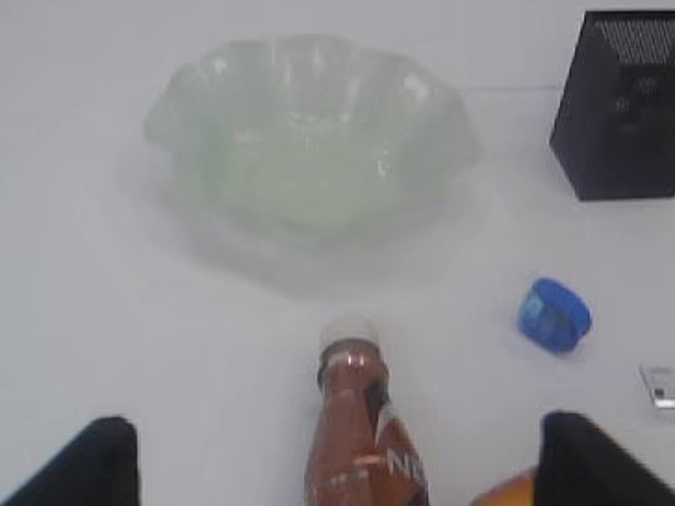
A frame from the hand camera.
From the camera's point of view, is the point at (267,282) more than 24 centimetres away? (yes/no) Yes
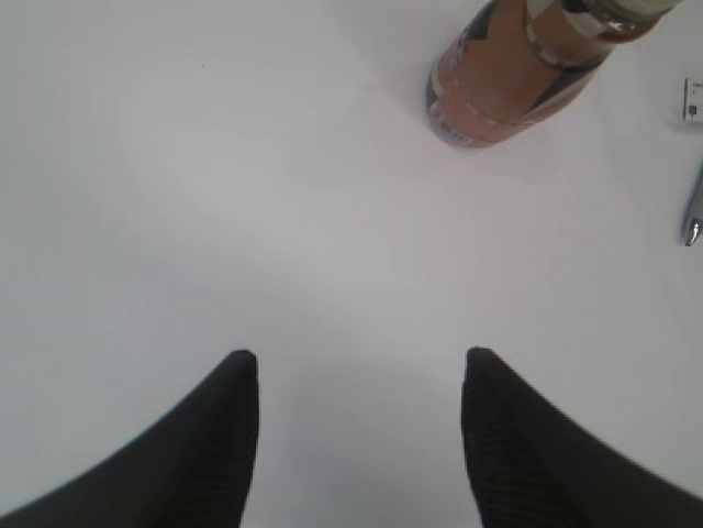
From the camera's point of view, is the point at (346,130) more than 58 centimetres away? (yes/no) No
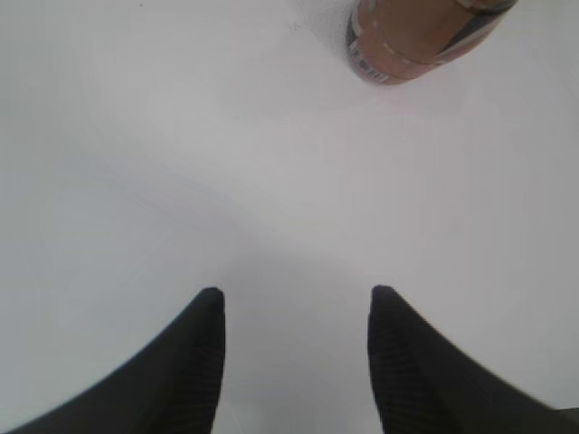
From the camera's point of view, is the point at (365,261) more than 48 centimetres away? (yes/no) No
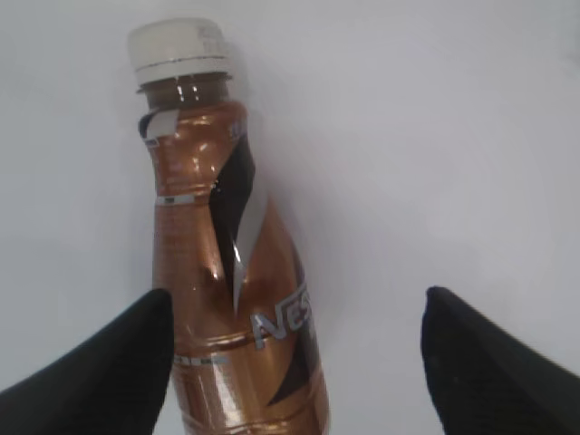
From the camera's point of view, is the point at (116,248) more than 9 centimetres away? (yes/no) Yes
